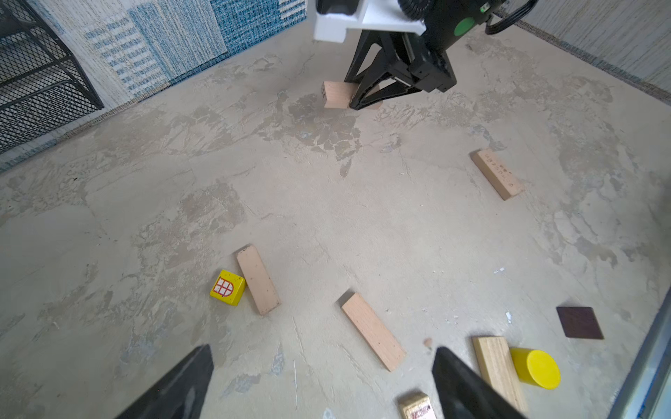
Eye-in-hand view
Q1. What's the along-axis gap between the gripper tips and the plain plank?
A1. 15 cm

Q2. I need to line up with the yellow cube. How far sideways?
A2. Left 10 cm

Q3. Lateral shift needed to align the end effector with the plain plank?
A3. Left 7 cm

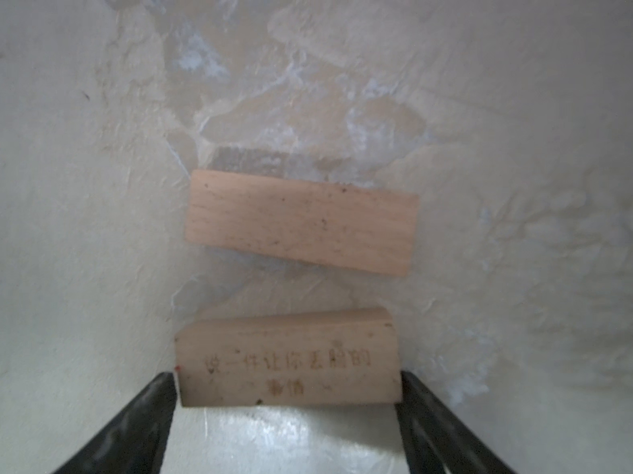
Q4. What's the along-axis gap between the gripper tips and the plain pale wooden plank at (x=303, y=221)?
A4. 2 cm

